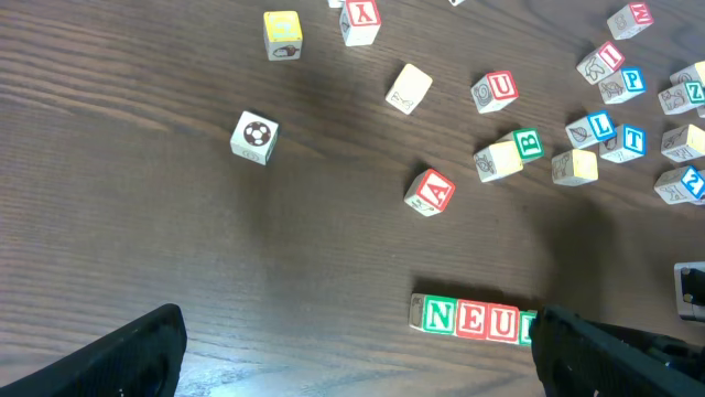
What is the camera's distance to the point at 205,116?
313mm

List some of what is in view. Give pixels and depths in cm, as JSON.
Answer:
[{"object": "cube", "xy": [429, 190], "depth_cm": 31.6}, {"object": "table", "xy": [165, 243], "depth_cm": 28.5}]

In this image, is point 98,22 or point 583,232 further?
point 583,232

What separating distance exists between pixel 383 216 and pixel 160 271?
7.57 inches

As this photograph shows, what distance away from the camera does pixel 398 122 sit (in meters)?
0.357

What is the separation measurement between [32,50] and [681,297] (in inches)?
20.89

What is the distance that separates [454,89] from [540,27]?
0.160 m

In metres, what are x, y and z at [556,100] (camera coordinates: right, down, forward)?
(0.234, -0.114, 0.413)

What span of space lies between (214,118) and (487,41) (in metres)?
0.310

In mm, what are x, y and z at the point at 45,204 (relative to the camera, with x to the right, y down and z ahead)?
(-237, 4, 271)

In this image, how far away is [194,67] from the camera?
0.320m

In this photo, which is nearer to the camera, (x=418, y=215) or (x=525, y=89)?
(x=418, y=215)

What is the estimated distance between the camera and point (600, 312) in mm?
368

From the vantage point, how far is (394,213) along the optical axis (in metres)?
0.336

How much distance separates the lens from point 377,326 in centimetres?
31.1

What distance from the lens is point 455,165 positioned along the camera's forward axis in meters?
0.362

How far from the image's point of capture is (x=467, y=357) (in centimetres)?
32.5

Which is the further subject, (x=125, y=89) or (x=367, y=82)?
(x=367, y=82)
